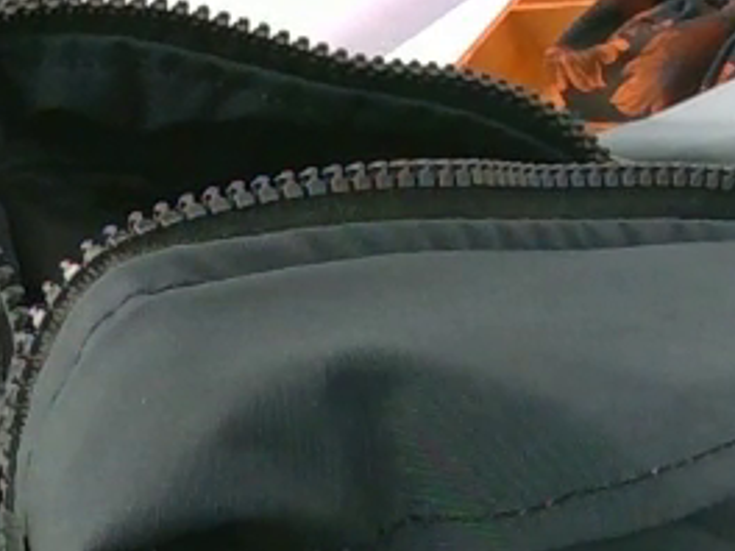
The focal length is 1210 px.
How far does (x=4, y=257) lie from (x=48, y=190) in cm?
1.4

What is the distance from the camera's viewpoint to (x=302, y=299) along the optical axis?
0.532ft

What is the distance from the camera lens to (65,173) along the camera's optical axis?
190 mm

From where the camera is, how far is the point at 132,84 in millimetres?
185

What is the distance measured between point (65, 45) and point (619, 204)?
93 millimetres

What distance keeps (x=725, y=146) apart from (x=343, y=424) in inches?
10.83

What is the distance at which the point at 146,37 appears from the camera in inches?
7.17

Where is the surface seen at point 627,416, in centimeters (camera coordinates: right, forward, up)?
(3.9, 19.9, -2.2)

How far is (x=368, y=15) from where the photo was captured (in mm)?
809

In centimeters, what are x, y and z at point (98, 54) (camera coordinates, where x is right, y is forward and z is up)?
(-4.1, 18.2, 3.4)

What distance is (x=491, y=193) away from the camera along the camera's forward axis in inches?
7.55

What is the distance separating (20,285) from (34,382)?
0.050m

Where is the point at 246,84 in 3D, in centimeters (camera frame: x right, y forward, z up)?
(-1.9, 18.7, 2.9)

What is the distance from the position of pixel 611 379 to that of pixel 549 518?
0.025 metres

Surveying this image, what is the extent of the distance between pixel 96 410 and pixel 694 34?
436 mm

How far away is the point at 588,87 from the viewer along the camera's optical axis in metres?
0.544

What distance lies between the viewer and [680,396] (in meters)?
0.209

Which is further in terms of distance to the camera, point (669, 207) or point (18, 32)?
point (669, 207)

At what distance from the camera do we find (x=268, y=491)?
0.142m
